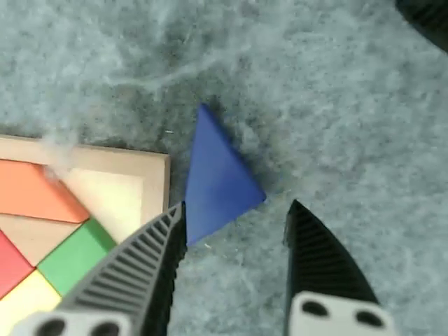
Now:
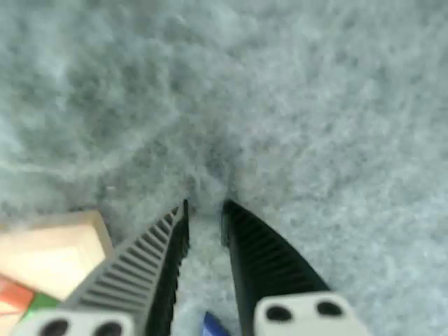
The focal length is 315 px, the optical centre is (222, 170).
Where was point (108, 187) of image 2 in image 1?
[167, 131]
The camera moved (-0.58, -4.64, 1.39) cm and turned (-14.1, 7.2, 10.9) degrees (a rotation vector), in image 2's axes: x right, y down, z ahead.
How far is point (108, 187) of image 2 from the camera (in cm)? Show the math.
Match in image 1: (167, 131)
Lens distortion: small
With the camera's turn undone = (167, 131) rotated by (14.1, -7.2, -10.9) degrees = (105, 62)
Shift in y = 62 - 187 = -125 px
Pixels from centre = 62 - 170 = -108 px
Depth = (focal length * move down - pixels from centre * move ahead) / shift = (315 * (-4.64) - (-108) * 1.39) / (-125) = (-1461.6 - (-150.12)) / (-125) = -1311.48 / (-125) = 10.5 cm
